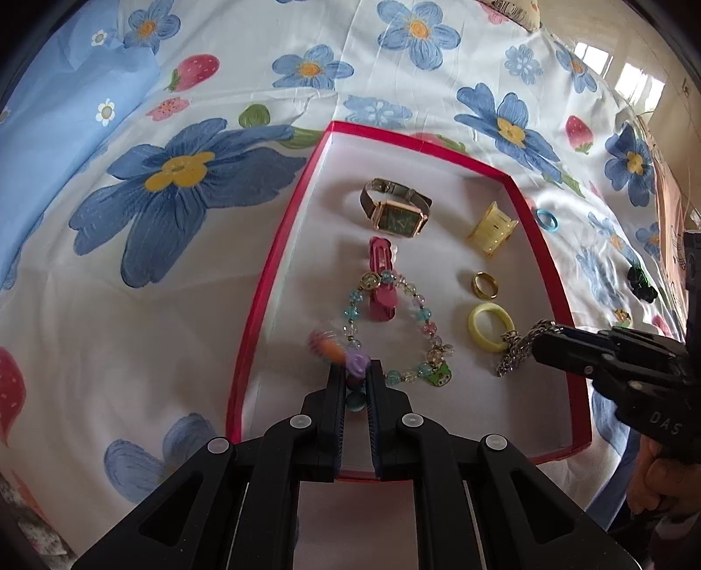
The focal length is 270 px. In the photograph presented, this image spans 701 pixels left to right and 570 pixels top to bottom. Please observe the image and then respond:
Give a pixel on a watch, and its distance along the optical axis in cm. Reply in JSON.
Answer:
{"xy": [396, 211], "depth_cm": 18.3}

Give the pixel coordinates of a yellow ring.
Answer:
[490, 327]

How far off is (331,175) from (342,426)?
0.206 meters

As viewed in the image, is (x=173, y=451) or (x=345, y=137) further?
(x=345, y=137)

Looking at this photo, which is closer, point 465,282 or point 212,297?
point 212,297

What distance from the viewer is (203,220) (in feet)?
0.625

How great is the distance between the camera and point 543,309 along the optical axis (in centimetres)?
18.4

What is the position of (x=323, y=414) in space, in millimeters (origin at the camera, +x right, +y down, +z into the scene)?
(-11, 38, 85)

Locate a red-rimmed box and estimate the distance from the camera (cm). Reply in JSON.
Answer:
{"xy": [281, 246], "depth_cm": 14.6}

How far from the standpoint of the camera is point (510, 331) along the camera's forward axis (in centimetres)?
16.3

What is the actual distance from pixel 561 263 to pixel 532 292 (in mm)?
112

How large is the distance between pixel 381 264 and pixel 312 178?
0.312 ft

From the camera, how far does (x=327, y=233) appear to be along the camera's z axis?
7.31 inches

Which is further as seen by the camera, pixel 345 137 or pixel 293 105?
pixel 293 105

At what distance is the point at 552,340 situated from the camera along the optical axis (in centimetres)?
12.1

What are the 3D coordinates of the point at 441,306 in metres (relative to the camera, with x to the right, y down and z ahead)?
(0.057, 0.004, 0.173)

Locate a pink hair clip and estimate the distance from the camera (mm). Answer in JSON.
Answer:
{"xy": [383, 303], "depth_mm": 151}

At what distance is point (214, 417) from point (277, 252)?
0.098 m

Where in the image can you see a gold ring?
(483, 285)

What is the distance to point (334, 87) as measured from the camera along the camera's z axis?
1.183 feet

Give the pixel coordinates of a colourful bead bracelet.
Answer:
(347, 351)

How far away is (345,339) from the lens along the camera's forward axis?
14.7 cm

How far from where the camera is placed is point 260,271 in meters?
0.165
